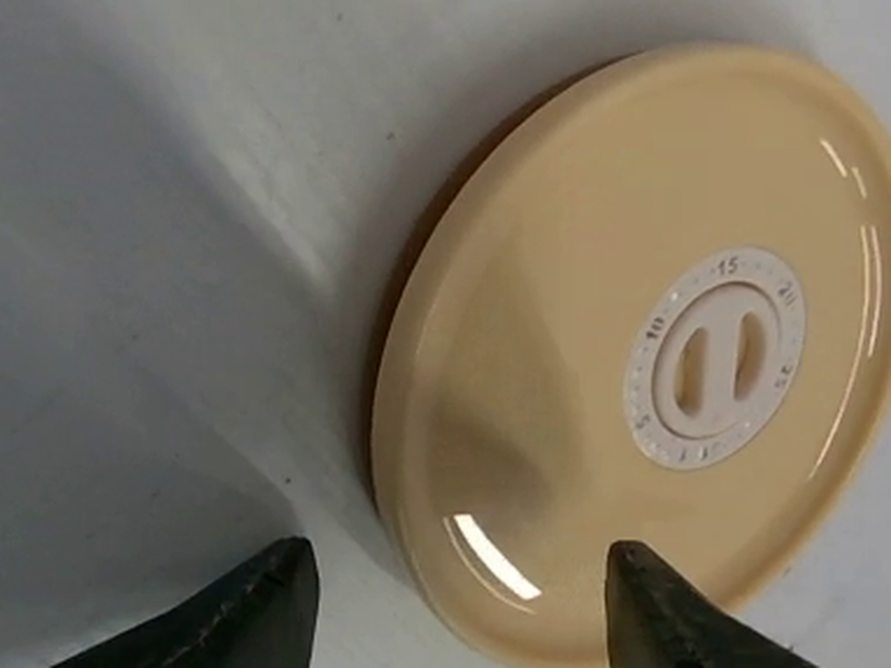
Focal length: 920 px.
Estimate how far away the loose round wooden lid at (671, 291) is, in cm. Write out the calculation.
Real size ≈ 11.1 cm
Endpoints: (491, 654), (789, 57)
Size in pixels = √((789 − 491)² + (654 − 57)²) = 667 px
Distance from the camera = focal length × real size ÷ size in pixels = 920 × 11.1 ÷ 667 = 15.3 cm
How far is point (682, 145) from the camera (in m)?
0.140
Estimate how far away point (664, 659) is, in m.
0.094
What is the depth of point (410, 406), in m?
0.135
